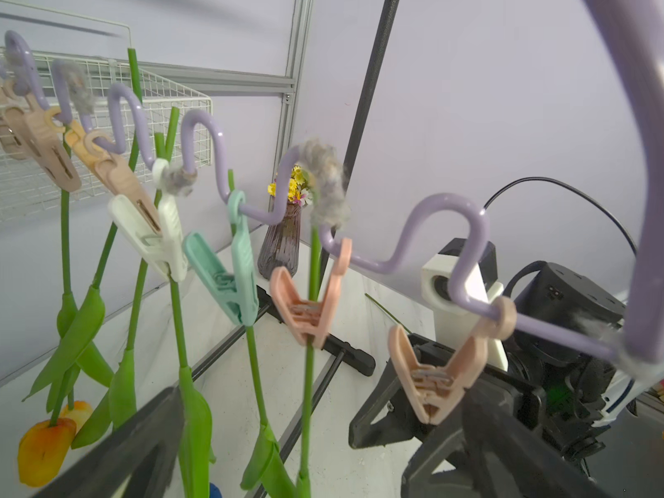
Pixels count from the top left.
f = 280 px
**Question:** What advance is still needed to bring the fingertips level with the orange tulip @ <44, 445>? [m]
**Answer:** 0.068

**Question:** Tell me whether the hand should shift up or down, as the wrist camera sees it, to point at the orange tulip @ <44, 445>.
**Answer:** down

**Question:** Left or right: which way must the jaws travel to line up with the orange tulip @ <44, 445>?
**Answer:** left

